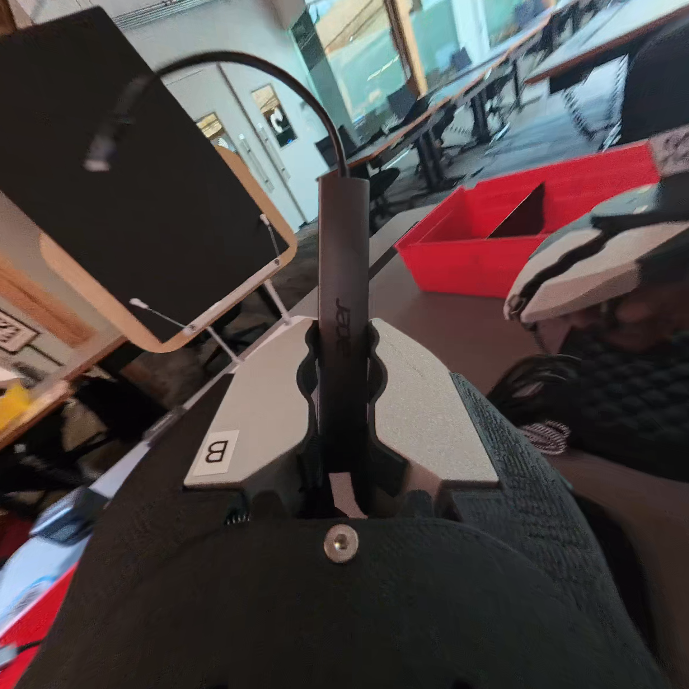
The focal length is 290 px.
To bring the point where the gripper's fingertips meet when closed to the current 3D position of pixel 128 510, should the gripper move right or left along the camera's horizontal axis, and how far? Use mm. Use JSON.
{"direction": "left", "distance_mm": 43}

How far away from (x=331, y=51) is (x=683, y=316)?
6.173 metres

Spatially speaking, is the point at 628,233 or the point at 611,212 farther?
the point at 611,212

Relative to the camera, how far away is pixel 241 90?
4229mm

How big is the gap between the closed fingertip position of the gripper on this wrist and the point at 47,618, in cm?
39.0

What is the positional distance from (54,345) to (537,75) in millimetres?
3560

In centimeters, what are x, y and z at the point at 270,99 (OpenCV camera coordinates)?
(-115.0, -382.1, 450.9)

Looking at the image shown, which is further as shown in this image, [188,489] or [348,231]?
[348,231]

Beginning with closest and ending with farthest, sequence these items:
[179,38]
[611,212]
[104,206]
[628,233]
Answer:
[628,233] < [611,212] < [104,206] < [179,38]

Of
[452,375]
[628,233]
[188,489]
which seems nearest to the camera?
[188,489]

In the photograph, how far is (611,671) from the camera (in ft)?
0.122

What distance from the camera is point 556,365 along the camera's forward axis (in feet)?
0.967

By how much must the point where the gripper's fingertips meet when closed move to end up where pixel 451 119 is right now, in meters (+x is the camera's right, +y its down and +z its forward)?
(1.139, -2.391, 2.938)

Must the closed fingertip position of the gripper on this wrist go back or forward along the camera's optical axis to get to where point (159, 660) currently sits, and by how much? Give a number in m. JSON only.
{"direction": "back", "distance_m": 0.105}

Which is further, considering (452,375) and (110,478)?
(110,478)

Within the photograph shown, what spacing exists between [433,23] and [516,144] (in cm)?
303.4

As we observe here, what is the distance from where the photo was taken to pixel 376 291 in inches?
24.82

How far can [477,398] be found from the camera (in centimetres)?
8.4

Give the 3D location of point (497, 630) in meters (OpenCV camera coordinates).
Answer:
(0.021, 0.040, 0.040)

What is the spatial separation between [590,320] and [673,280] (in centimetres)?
4.3

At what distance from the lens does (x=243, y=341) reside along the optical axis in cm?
228.4

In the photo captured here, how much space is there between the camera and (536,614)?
4.2 cm

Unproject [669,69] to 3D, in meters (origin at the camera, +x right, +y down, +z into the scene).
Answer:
(0.173, -0.146, 0.154)

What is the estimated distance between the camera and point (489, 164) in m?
3.060

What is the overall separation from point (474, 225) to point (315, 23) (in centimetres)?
577.1

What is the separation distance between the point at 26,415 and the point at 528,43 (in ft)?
18.285

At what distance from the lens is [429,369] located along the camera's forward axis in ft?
0.312
